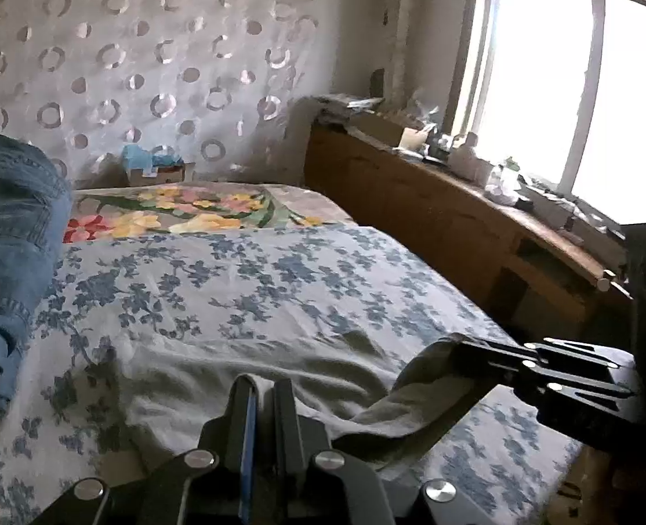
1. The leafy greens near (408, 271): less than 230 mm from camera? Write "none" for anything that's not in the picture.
none
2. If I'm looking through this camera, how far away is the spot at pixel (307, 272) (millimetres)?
433 mm
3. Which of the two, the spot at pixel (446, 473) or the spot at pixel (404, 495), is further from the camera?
the spot at pixel (446, 473)
